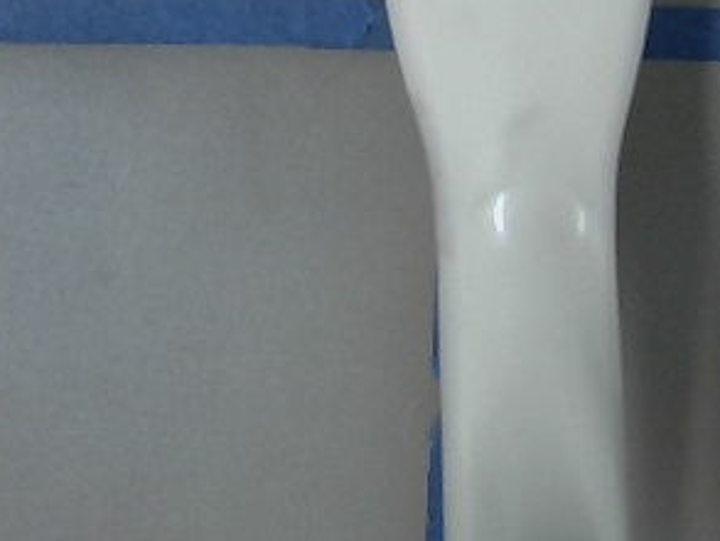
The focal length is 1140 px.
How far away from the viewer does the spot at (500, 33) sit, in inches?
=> 5.8 inches
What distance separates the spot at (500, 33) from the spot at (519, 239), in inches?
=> 1.1 inches
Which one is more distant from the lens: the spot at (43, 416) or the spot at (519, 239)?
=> the spot at (43, 416)
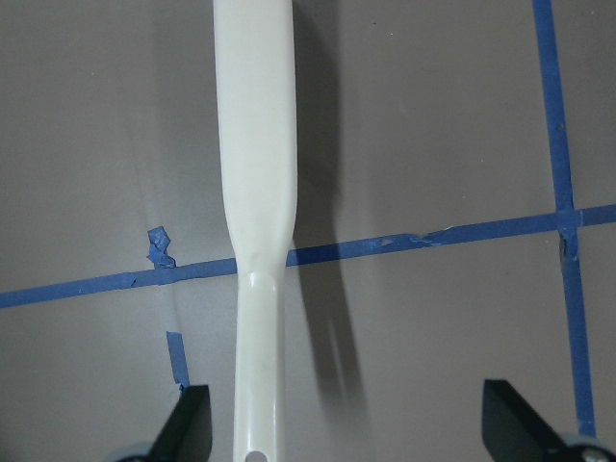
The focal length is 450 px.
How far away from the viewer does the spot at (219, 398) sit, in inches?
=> 11.4 inches
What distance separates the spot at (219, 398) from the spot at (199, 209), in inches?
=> 4.8 inches
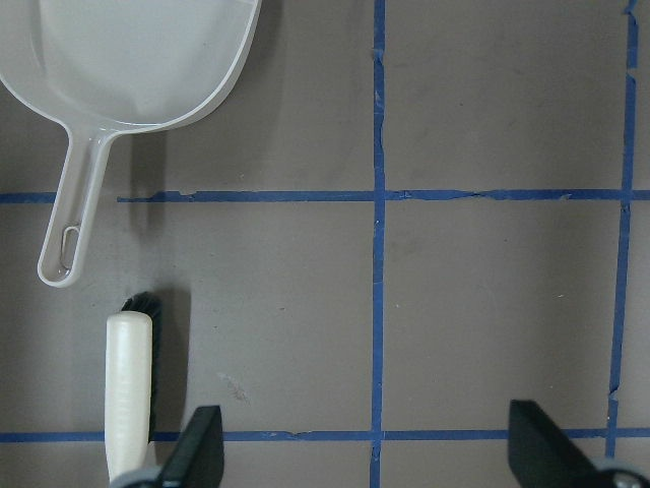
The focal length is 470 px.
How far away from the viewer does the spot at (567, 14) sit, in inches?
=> 17.2 inches
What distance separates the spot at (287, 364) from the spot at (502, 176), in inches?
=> 10.9 inches
